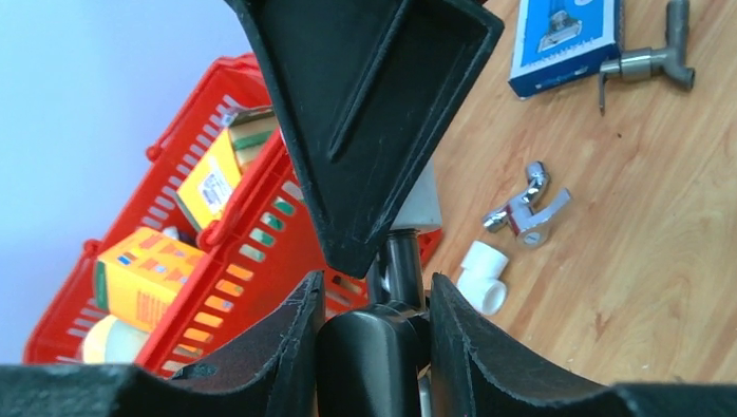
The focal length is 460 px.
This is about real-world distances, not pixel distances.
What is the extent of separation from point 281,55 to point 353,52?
19 millimetres

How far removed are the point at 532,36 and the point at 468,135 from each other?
5.22 inches

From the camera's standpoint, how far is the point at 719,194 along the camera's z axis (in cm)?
33.8

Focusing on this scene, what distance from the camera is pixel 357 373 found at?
4.37 inches

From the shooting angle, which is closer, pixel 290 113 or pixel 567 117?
pixel 290 113

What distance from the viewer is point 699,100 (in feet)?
1.261

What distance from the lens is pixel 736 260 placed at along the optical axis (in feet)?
1.014

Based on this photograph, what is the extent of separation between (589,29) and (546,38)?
1.93 inches

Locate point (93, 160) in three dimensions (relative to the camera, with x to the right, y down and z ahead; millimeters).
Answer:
(-359, -62, 607)

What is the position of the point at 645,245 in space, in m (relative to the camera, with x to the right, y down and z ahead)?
(0.223, 0.030, 0.357)

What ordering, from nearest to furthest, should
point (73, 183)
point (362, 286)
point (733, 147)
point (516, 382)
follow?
1. point (516, 382)
2. point (733, 147)
3. point (362, 286)
4. point (73, 183)

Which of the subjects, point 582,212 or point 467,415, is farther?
point 582,212

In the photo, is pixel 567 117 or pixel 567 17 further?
pixel 567 17

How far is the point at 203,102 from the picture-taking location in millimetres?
591

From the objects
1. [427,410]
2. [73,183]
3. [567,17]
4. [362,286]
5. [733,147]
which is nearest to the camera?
[427,410]

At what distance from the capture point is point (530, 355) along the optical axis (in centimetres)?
8.4

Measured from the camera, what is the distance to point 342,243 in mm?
131

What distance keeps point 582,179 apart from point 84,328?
2.049 feet

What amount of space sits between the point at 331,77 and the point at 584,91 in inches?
17.08

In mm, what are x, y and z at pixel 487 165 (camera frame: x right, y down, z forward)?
(136, -49, 519)

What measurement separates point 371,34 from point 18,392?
0.108 m

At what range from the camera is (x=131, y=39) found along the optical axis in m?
0.598

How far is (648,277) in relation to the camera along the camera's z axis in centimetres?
34.4
